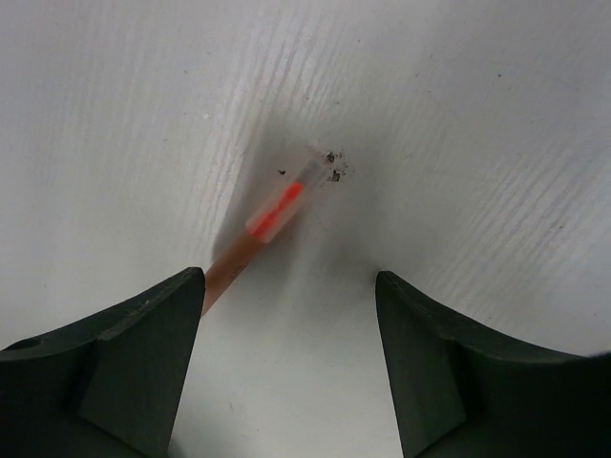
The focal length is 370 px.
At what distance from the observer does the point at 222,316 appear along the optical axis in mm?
169

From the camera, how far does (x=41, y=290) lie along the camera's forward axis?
18.2cm

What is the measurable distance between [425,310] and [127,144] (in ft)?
0.40

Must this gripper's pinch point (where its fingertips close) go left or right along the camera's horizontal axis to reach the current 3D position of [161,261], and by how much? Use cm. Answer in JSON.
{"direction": "left", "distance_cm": 5.6}

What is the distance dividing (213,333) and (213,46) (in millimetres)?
121

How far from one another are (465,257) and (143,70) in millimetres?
135

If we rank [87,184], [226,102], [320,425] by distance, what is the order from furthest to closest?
[320,425]
[87,184]
[226,102]

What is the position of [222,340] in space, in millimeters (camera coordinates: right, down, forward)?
(-37, 50, 175)

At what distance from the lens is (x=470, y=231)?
13.5 cm

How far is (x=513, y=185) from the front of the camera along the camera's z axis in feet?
0.41

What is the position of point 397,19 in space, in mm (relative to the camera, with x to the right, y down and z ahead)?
(29, -65, 112)

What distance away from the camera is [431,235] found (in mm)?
138

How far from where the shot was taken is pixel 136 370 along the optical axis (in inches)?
3.58

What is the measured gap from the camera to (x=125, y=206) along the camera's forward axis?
0.505 feet

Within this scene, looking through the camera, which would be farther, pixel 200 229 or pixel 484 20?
pixel 200 229

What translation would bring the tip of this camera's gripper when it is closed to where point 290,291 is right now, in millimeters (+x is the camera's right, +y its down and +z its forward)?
(1, 7, 9)

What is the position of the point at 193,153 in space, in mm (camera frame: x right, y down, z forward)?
(-41, -31, 140)

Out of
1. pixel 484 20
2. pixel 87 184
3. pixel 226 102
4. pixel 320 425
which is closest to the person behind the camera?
pixel 484 20

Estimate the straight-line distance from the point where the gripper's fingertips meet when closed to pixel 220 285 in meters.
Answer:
0.03

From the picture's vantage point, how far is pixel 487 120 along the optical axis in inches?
4.68

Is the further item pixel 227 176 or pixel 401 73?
pixel 227 176

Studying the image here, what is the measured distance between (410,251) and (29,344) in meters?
0.12

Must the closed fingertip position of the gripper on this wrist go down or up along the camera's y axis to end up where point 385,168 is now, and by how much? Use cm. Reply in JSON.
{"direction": "up", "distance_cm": 4.0}

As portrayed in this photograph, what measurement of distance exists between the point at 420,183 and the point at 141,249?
118mm

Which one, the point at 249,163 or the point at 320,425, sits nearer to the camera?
the point at 249,163

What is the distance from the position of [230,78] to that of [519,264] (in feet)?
0.41

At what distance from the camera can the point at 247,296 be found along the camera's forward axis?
0.16 metres
